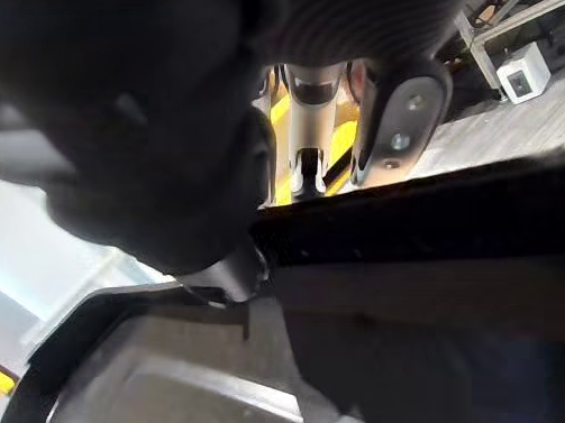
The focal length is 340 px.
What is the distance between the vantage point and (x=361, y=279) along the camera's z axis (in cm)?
10.0

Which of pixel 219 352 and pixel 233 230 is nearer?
pixel 233 230

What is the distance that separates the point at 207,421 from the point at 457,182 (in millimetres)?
107

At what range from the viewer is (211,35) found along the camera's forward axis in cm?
4.7

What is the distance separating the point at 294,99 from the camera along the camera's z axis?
0.115 metres

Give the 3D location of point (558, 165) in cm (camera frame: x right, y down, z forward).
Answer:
(5.0, -0.8, 6.3)

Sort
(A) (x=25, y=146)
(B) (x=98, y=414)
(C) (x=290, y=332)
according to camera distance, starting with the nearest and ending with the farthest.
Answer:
(A) (x=25, y=146), (C) (x=290, y=332), (B) (x=98, y=414)

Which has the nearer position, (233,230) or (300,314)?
(233,230)

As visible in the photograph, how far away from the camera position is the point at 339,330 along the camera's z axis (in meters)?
0.095

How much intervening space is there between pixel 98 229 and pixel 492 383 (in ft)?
0.268

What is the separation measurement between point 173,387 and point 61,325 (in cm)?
10.2

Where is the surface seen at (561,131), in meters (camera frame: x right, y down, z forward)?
(0.791, -0.226, 0.984)

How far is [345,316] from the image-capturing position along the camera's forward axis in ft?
0.316

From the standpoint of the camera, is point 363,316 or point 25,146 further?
point 363,316

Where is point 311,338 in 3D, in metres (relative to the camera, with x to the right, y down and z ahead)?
(0.009, 0.038, 0.100)

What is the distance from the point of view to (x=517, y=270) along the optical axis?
0.075 m

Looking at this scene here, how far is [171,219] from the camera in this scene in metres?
0.064

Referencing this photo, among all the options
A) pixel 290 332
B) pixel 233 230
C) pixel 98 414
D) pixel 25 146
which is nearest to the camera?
pixel 25 146

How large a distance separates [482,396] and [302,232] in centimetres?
6.0

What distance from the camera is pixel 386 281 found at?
95 mm

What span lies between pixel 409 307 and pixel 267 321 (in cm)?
4.7

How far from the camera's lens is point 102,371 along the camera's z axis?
6.83 inches

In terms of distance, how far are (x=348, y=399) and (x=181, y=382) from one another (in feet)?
0.244
